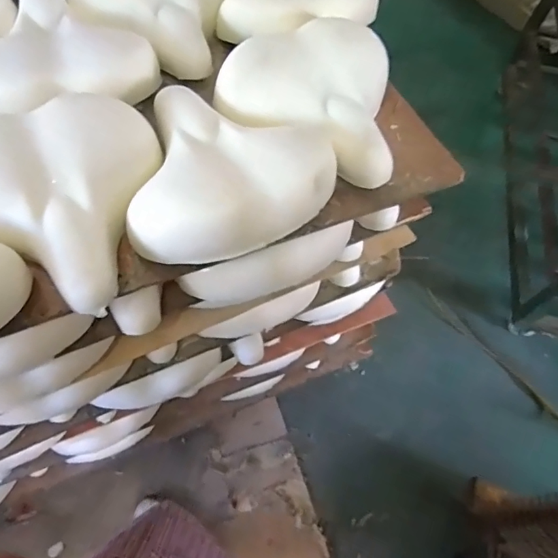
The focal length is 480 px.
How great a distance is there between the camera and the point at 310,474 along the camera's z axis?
1.277 m

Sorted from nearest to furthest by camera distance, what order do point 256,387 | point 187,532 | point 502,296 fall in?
point 187,532 → point 256,387 → point 502,296

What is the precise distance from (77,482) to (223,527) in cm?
37.8

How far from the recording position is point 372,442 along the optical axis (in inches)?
51.85

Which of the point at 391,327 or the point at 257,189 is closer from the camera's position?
the point at 257,189

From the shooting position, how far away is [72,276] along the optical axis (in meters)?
0.461

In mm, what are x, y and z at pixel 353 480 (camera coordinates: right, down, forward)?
(191, 521, 1283)

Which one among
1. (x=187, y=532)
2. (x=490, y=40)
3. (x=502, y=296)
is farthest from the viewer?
(x=490, y=40)

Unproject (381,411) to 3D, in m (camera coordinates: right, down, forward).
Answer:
(0.282, 0.369, 1.379)

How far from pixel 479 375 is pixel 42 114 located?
1.323m

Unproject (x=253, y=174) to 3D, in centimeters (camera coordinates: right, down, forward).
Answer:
(-2.8, -11.0, 49.9)

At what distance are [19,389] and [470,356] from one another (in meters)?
1.231

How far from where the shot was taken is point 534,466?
127.4cm

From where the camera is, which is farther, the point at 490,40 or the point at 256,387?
the point at 490,40

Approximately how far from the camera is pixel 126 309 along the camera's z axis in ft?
1.818

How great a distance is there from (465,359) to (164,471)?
897 mm

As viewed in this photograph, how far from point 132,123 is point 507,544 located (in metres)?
1.030

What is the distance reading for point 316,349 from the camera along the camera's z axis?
1120mm

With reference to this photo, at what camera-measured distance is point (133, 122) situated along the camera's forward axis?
1.790 ft

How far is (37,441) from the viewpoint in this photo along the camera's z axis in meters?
0.806

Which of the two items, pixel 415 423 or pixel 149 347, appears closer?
pixel 149 347

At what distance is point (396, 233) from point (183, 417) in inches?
23.80

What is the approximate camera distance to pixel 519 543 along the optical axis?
37.69 inches
